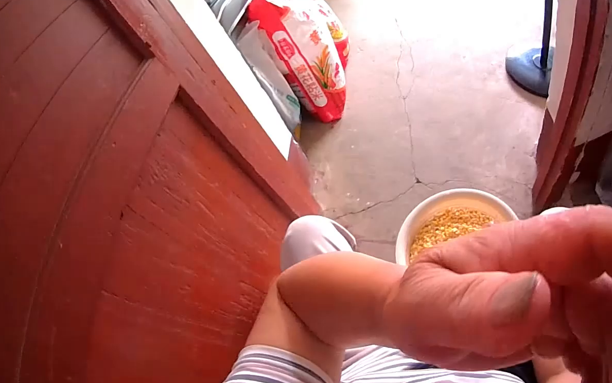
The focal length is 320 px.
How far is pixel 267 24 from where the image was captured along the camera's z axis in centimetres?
98.5

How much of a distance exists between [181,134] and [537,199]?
39.64 inches

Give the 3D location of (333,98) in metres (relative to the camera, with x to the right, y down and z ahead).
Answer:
(0.114, -0.387, 1.282)

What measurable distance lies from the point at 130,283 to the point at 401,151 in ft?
3.413

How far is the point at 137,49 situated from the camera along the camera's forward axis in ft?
1.286

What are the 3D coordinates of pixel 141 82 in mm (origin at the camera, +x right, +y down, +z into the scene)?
(-243, -159, 401)

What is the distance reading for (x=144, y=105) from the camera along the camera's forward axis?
405 mm

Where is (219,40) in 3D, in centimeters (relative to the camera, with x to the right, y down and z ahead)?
(-23.0, -40.0, 75.5)

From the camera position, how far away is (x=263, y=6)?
0.927m

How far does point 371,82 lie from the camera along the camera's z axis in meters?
1.386

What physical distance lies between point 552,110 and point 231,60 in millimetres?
919

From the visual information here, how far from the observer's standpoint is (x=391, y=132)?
48.67 inches

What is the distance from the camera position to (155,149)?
438 millimetres

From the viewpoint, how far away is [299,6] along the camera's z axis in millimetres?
1071

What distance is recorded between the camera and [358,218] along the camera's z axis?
3.793 feet

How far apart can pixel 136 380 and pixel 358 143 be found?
113.5 cm
